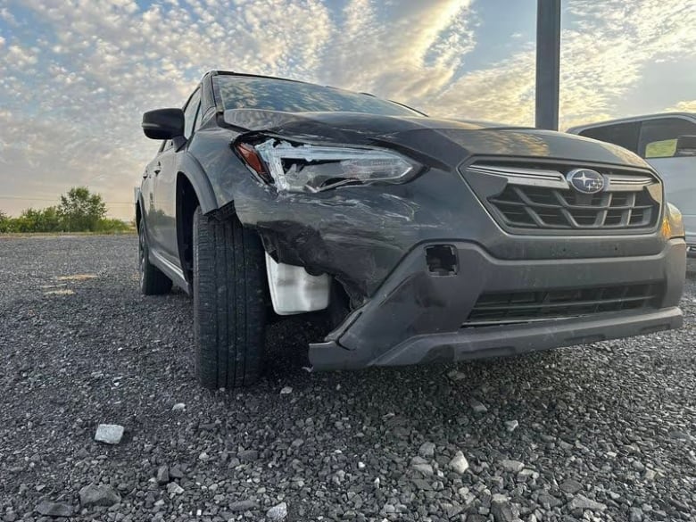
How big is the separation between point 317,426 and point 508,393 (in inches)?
33.9

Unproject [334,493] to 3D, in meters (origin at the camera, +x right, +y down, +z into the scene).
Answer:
(-0.04, 0.68, 1.45)

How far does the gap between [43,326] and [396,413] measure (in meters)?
2.55

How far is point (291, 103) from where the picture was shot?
2.62m

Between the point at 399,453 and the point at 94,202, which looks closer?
the point at 399,453

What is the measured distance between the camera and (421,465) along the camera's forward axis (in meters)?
1.59

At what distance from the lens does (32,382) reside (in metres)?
2.29

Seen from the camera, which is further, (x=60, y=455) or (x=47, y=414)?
(x=47, y=414)

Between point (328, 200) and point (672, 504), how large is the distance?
1.31 m

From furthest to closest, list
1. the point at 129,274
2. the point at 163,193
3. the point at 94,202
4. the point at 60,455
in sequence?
the point at 94,202, the point at 129,274, the point at 163,193, the point at 60,455

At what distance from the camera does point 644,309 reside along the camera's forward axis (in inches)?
75.6

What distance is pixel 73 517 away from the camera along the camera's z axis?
1.35 meters

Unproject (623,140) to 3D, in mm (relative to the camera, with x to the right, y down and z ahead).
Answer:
(3337, -1460, 6016)

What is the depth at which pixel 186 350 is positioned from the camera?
275cm

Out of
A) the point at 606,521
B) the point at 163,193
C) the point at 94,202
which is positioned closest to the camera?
the point at 606,521

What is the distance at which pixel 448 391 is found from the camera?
2.15 m

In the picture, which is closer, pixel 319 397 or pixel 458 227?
pixel 458 227

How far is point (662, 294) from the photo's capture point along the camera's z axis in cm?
192

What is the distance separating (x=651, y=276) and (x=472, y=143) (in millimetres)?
877

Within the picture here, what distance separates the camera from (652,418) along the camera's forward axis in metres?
1.92

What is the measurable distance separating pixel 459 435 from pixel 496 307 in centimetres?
50

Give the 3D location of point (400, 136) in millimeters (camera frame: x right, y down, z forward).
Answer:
(170, -407, 1615)

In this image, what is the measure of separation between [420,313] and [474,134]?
0.66 meters
